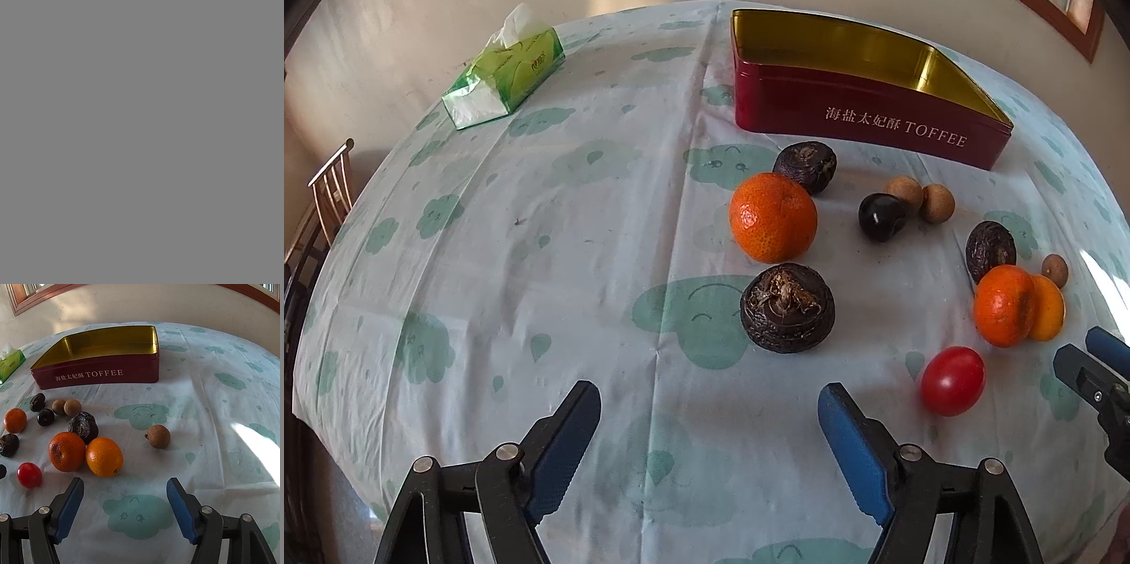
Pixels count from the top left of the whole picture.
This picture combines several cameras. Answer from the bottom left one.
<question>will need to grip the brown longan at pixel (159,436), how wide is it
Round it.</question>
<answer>3 cm</answer>
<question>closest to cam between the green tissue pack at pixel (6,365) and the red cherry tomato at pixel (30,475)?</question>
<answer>the red cherry tomato</answer>
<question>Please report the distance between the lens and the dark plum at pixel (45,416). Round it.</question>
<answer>19 cm</answer>
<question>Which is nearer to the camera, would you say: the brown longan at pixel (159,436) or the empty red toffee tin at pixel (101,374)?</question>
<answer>the brown longan</answer>
